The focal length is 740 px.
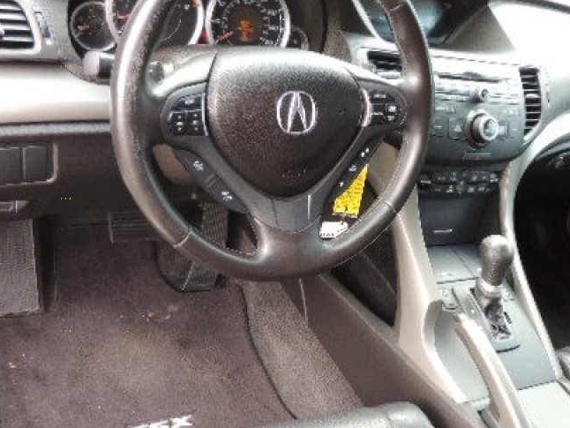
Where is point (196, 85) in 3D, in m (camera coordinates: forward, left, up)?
(1.09, 0.13, 0.19)

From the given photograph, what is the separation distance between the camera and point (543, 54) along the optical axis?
6.23 ft

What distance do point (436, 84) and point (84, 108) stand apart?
0.76 m

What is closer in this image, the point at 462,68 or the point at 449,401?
the point at 449,401

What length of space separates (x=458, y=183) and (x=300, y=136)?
73 cm

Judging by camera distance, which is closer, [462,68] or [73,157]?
[73,157]

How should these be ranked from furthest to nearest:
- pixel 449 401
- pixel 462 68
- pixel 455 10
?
pixel 455 10 → pixel 462 68 → pixel 449 401

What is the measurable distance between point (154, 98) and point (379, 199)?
0.40m

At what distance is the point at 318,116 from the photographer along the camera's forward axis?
3.75ft

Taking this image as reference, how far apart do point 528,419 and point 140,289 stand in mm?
1169

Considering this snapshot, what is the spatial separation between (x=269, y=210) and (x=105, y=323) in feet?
3.26

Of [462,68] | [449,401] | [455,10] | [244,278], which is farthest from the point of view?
[455,10]

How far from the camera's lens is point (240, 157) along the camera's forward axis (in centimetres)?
111

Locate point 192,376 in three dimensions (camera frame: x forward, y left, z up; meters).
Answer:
(1.93, 0.24, -0.42)

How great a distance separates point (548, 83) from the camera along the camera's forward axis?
1.84 m

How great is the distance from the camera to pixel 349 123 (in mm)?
1197

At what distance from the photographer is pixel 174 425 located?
1810 mm

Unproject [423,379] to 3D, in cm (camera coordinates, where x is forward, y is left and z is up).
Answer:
(147, -28, -34)

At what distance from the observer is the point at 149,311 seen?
2.05 metres

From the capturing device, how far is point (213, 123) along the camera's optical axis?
43.0 inches

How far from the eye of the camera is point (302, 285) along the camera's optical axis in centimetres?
197

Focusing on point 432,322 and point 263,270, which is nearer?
point 263,270

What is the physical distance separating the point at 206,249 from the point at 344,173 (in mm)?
284
